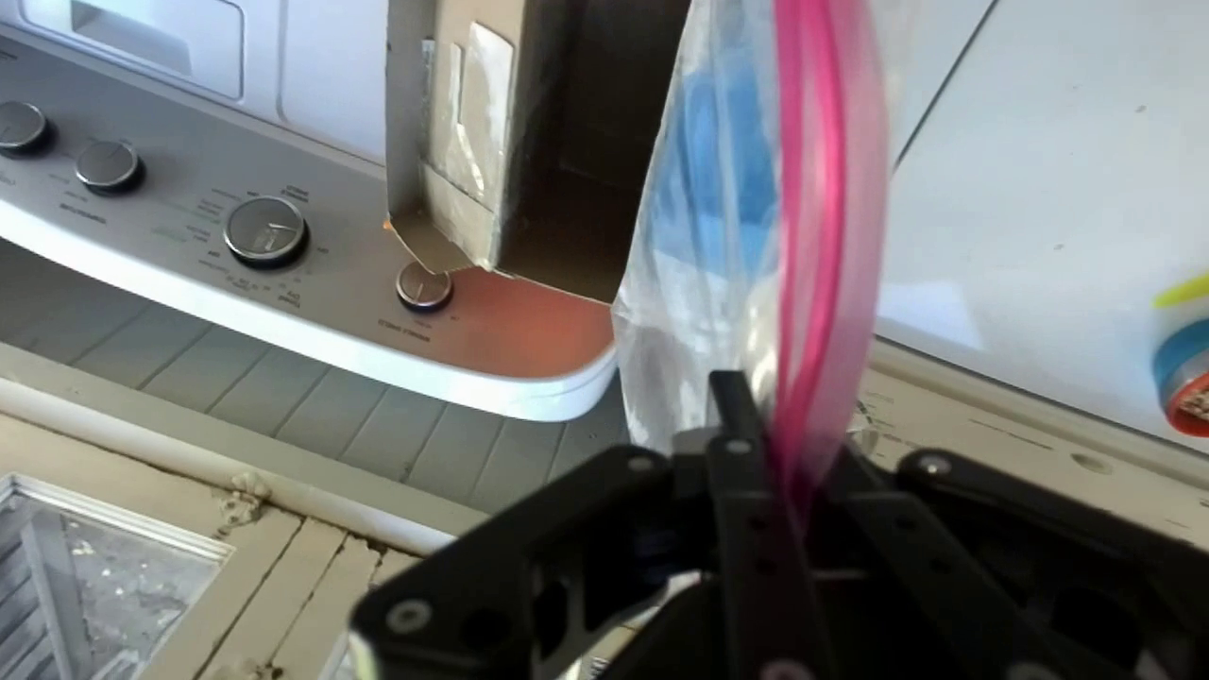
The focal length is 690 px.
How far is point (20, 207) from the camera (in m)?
0.60
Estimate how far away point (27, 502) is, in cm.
71.5
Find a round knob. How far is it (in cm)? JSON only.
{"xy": [266, 229], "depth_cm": 62.8}
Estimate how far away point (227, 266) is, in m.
0.62
